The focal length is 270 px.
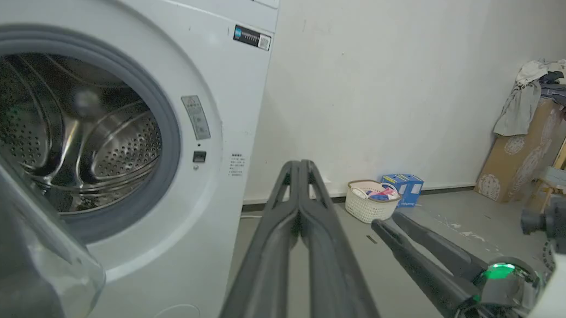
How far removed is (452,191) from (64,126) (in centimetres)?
248.4

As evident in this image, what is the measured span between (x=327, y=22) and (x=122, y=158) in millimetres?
885

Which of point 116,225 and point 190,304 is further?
point 190,304

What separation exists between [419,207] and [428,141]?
45.4 centimetres

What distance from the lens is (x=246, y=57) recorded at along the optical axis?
451 mm

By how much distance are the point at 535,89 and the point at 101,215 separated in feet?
8.887

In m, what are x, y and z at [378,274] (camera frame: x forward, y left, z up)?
(1.018, -0.372, -0.457)

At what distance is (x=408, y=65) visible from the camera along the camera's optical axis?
132.8cm

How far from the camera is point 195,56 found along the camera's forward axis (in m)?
0.415

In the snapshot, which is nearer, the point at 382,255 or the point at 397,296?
the point at 397,296

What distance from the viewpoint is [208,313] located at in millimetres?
637

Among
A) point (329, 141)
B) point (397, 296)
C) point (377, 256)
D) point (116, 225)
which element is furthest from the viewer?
point (329, 141)

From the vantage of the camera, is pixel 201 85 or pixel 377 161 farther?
pixel 377 161

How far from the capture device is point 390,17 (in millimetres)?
1167

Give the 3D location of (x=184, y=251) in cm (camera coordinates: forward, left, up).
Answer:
(53.8, 19.1, -18.2)

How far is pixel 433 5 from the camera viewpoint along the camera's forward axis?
48.98 inches

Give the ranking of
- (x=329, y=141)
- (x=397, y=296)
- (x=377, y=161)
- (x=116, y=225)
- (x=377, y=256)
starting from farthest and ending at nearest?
(x=377, y=161) > (x=329, y=141) > (x=377, y=256) > (x=397, y=296) > (x=116, y=225)

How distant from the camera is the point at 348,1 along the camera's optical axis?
105.6cm

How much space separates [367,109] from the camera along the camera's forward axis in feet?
4.368

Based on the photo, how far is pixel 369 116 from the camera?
1359mm

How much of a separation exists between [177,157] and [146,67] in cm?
15.3

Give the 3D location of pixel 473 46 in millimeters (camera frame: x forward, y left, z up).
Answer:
(1498, -1169, 693)

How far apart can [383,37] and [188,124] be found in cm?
109.0
